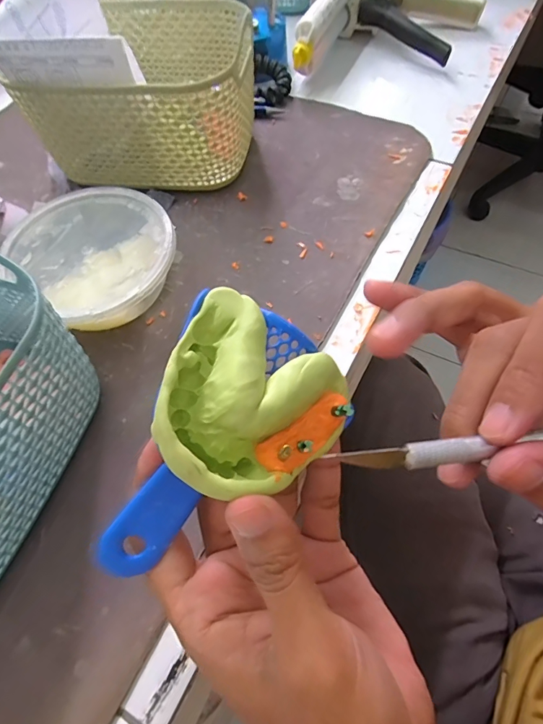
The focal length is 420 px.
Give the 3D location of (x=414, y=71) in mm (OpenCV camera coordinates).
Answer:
(136, -276, 400)

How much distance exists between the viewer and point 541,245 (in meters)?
1.231

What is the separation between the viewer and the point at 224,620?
0.479 ft

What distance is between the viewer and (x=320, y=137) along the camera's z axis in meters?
0.358

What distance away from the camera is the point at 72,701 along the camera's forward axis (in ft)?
0.582

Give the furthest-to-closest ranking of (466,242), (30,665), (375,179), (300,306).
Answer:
(466,242)
(375,179)
(300,306)
(30,665)

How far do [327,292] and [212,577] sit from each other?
184mm

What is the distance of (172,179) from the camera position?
1.046 feet

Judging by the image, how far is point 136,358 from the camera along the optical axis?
26.2 cm

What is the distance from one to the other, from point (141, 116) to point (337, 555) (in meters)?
0.284

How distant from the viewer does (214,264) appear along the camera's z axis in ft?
0.963

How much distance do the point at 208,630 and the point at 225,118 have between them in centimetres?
29.3

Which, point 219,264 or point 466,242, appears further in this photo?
point 466,242

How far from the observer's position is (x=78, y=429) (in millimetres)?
224

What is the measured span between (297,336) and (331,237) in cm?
17.5

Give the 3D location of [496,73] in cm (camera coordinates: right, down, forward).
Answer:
(20.9, -26.7, 38.9)

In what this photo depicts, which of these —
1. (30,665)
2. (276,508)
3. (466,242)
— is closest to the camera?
(276,508)

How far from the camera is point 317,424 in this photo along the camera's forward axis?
0.482 ft

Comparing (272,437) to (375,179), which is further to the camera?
(375,179)

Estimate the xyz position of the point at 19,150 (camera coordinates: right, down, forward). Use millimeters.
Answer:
(-225, -190, 383)

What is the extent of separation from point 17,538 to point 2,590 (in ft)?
0.096

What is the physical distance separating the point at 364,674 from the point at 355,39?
0.541 metres

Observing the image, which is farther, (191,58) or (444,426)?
(191,58)
